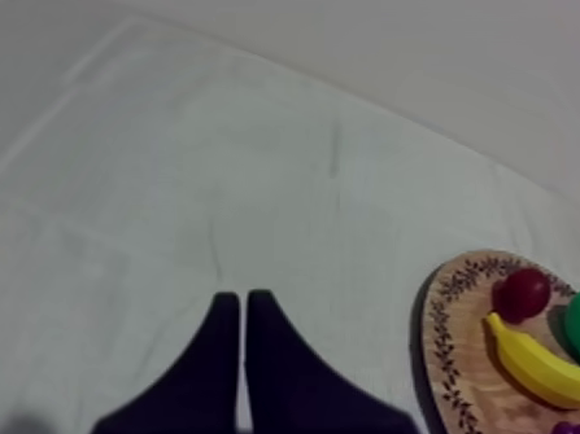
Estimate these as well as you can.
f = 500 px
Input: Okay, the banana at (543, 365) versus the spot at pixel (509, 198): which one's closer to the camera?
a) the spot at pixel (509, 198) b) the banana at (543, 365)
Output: b
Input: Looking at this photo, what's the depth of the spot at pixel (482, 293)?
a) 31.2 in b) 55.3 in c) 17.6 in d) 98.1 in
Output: c
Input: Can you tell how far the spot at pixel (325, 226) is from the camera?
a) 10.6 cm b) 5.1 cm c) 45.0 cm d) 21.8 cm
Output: c
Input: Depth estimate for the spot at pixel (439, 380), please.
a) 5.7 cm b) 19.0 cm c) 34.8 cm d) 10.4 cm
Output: c
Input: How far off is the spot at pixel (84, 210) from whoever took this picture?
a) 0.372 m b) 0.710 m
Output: a
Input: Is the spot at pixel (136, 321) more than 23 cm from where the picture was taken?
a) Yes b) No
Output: a
